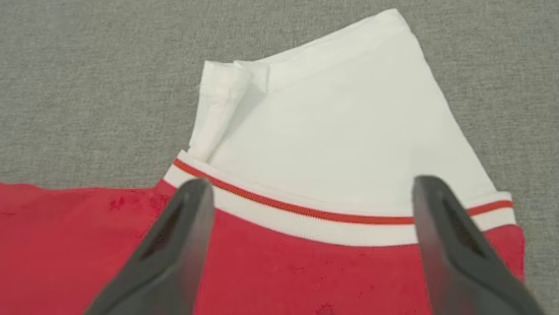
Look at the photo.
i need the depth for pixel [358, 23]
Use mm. 279
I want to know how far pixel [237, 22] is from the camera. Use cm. 30.0
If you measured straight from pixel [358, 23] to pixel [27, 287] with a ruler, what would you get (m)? 0.218
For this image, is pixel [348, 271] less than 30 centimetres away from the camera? yes
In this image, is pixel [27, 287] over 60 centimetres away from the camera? no
